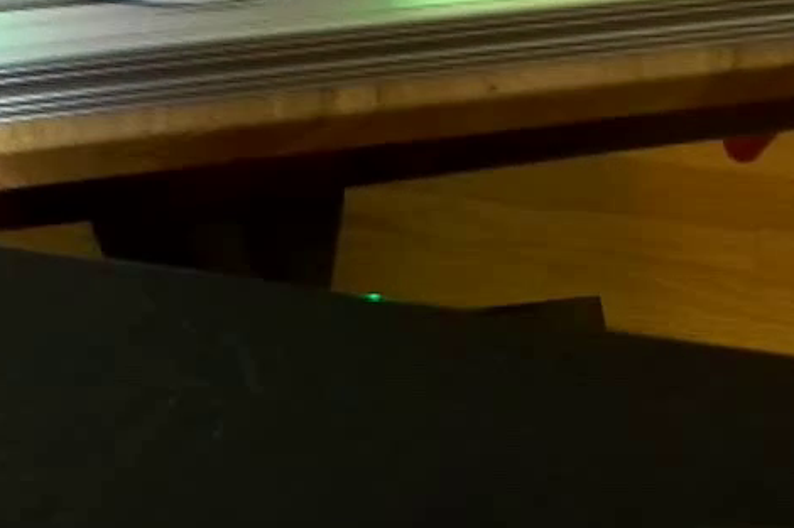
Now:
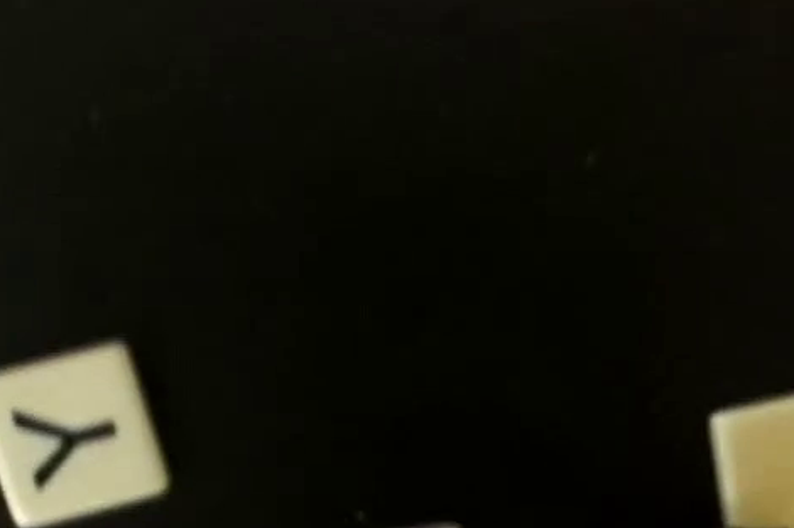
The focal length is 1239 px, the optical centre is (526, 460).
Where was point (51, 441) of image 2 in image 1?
out of view
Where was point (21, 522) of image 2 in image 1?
out of view
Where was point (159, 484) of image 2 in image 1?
out of view
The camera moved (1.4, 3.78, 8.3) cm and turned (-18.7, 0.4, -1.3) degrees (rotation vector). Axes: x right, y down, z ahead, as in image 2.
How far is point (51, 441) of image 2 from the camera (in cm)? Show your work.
Same point in image 1: out of view, so can't triangulate
Depth by eye: about 15.2 cm
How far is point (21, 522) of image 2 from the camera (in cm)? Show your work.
Same point in image 1: out of view, so can't triangulate
Depth by eye: about 15.4 cm
